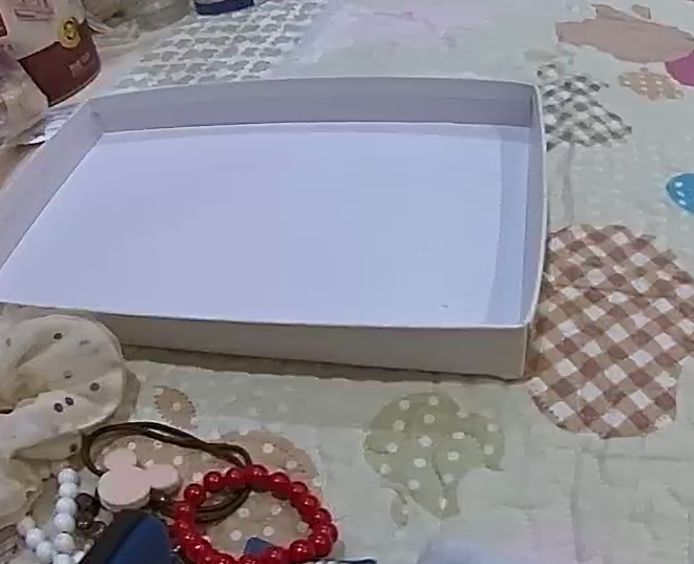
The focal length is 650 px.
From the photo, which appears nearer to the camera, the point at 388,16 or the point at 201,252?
the point at 201,252

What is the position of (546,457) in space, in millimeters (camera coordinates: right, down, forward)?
(79, 70, 241)

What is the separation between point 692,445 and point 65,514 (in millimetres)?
265

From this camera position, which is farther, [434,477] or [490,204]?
[490,204]

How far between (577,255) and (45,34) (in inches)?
19.78

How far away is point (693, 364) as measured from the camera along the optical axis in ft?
0.847

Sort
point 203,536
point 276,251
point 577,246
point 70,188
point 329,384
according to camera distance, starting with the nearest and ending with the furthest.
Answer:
1. point 203,536
2. point 329,384
3. point 577,246
4. point 276,251
5. point 70,188

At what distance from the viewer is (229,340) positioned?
286mm

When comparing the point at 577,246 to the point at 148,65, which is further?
the point at 148,65

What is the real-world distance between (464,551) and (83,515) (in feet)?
0.534

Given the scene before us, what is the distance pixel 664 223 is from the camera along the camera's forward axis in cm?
32.5

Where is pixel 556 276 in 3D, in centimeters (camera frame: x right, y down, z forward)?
(10.4, -0.3, 30.7)

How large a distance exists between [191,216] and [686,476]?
302mm

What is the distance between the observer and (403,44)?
514mm

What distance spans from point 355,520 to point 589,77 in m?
0.367

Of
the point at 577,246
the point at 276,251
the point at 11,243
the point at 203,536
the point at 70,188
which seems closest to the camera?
the point at 203,536

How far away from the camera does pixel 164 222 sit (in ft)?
1.260

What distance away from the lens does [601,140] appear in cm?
38.3

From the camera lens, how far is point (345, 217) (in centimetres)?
35.8

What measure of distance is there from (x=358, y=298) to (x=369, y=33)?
323mm

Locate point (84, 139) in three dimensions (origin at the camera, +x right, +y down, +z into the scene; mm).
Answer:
(-206, -112, 465)

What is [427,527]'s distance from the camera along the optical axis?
0.229 meters

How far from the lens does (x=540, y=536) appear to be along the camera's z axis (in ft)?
0.715
